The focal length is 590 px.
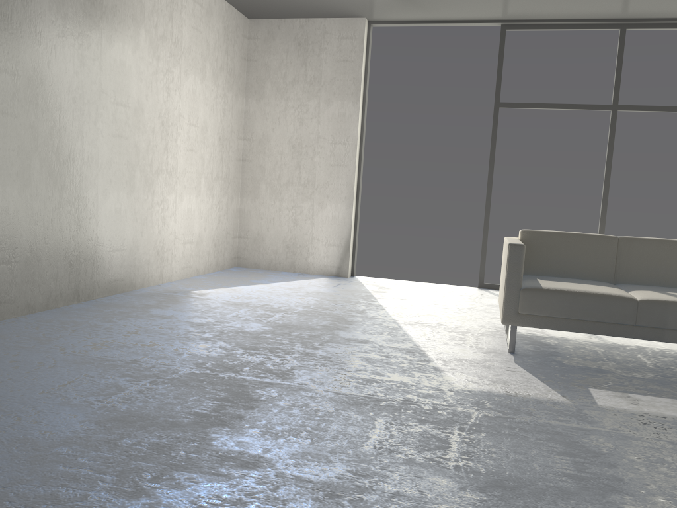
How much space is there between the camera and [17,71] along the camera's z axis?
10.2 ft

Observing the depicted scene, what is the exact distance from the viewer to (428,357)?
9.72 ft

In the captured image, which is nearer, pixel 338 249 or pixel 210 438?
pixel 210 438

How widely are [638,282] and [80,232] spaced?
11.3 ft

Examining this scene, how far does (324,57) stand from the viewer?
5.70 meters

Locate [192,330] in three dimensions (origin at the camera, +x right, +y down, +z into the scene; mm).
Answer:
(-799, 418, 3212)

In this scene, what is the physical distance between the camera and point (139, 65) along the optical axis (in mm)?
4159

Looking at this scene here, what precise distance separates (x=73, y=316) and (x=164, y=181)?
1.56 metres

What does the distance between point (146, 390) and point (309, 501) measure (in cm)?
99

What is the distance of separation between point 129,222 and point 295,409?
260 centimetres

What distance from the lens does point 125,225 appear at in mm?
4151

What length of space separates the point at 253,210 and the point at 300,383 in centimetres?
378

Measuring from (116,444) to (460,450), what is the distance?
1050mm

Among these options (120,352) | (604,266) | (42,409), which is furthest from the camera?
(604,266)

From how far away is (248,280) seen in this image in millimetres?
5219

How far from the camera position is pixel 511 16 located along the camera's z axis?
528 centimetres

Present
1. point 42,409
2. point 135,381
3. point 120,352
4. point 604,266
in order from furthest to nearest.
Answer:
point 604,266
point 120,352
point 135,381
point 42,409

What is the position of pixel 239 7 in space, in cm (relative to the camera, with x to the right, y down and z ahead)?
(-93, -232, 552)

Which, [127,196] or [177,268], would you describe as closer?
[127,196]

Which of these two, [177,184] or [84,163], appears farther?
[177,184]

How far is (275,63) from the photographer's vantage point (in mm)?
5825

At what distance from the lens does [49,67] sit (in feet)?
10.9

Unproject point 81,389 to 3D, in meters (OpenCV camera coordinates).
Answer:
(-0.95, 0.50, 2.18)
